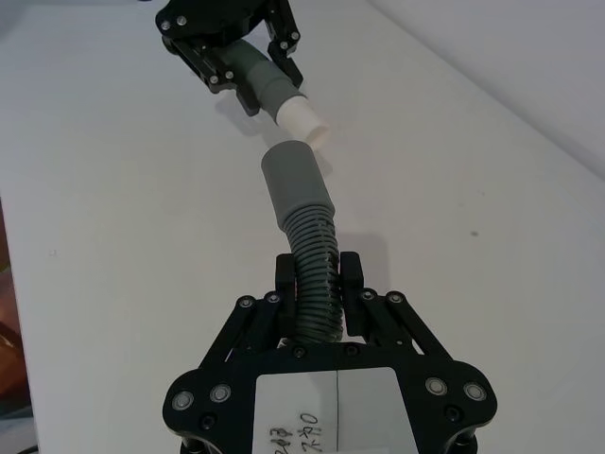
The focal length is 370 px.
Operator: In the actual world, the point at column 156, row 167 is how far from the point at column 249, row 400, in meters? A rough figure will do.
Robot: 0.27
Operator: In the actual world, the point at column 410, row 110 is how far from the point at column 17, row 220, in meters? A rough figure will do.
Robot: 0.37
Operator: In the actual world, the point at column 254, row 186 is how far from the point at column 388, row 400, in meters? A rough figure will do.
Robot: 0.24
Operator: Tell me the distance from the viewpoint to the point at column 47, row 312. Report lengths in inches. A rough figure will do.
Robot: 10
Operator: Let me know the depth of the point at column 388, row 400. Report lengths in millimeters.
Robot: 101
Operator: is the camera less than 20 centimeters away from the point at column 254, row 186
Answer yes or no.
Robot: no
